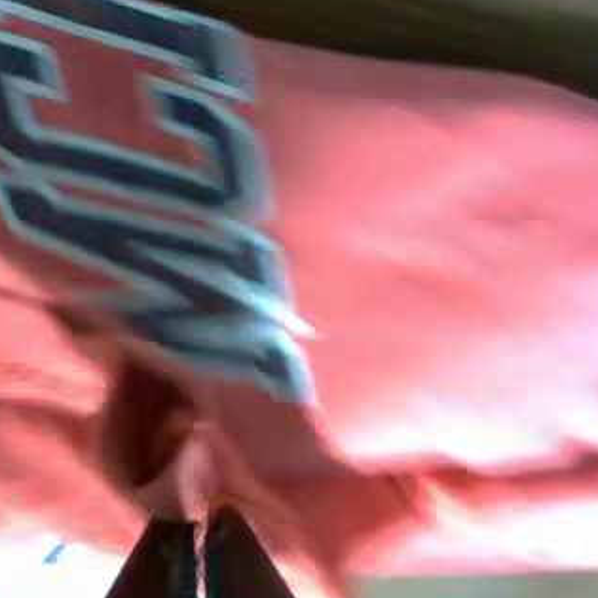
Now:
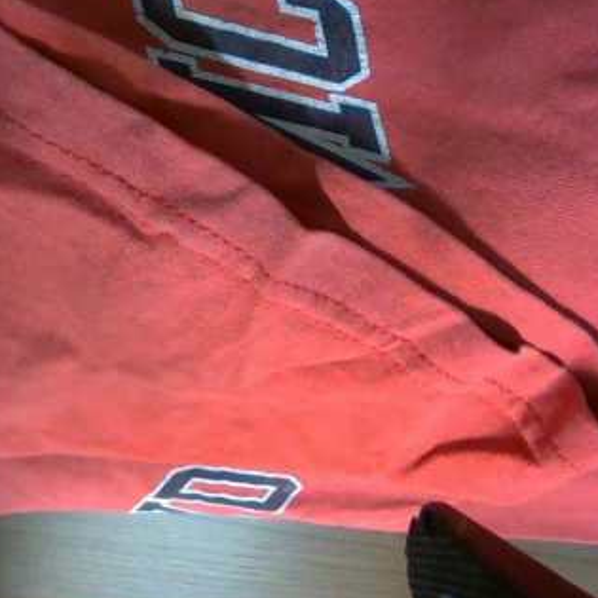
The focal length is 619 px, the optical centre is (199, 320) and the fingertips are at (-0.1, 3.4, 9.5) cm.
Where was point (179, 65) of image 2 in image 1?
[33, 193]
